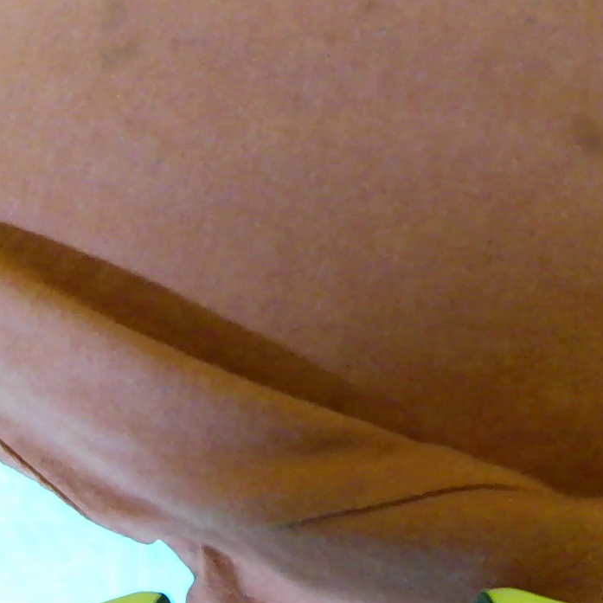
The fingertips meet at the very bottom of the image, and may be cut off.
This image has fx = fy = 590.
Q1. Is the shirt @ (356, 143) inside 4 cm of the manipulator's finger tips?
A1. No.

